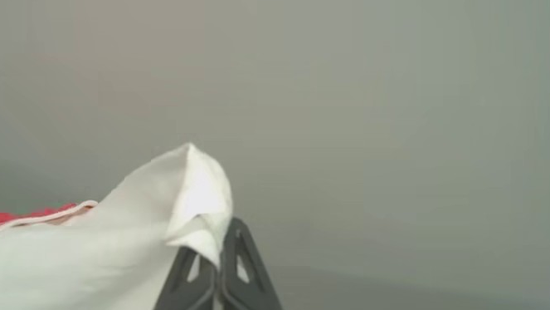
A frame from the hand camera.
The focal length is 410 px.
Input: How far away from the viewer does the spot at <548, 68> sit?
A: 22.3 inches
B: 39.4 inches
C: 12.7 inches
Output: C
Input: How far is the spot at <373, 5> located from the spot at <548, 68>?
A: 5.3 inches
B: 2.5 inches
Output: A
Input: Between the spot at <373, 5> and the spot at <422, 254>, which is further from where the shot was taken?
A: the spot at <373, 5>
B: the spot at <422, 254>
Output: B
Input: How do the spot at <345, 269> and the spot at <49, 62> compare, which is closer to the camera?
A: the spot at <345, 269>
B: the spot at <49, 62>
Output: B
Input: How far off is the spot at <49, 62> from the spot at <349, 164>?
A: 17.1 inches
B: 6.5 inches
C: 10.5 inches
D: 27.7 inches
Output: C
